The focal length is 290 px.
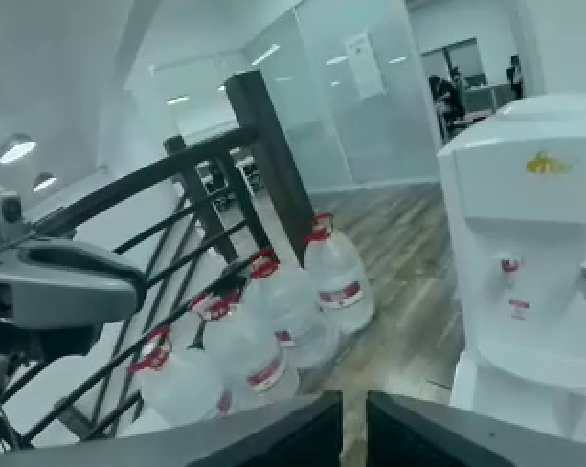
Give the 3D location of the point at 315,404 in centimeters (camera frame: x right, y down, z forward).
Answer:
(0.6, 6.1, 9.2)

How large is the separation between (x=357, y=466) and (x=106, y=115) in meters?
4.550

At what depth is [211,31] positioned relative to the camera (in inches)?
139.40

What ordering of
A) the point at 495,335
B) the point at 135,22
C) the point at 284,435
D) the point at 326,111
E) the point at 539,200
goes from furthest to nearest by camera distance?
the point at 326,111, the point at 135,22, the point at 495,335, the point at 539,200, the point at 284,435

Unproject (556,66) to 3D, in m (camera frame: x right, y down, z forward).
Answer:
(0.564, -0.393, 0.436)

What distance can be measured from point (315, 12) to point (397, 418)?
3.643m

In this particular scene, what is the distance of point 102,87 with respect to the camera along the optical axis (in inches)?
113.54

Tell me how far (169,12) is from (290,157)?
3140 millimetres

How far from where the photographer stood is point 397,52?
7.934ft

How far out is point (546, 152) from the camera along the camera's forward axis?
0.235 metres

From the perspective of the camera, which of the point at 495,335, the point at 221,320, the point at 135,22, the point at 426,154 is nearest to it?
the point at 495,335

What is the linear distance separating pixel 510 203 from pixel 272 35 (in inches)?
153.25

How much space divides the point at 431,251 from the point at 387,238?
43.9 centimetres

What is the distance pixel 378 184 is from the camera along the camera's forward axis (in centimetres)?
335.0

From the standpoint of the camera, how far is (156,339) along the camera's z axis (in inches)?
35.66

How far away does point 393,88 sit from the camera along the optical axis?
2.638m

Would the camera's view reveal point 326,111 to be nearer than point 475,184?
No

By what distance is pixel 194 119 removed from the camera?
3.861m

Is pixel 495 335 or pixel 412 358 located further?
pixel 412 358

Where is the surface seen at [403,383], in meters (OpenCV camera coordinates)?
(0.390, 0.552, 0.920)

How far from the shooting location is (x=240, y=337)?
94.4 cm

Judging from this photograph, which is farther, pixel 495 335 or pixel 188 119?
pixel 188 119

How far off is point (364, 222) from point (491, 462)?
248.2 centimetres
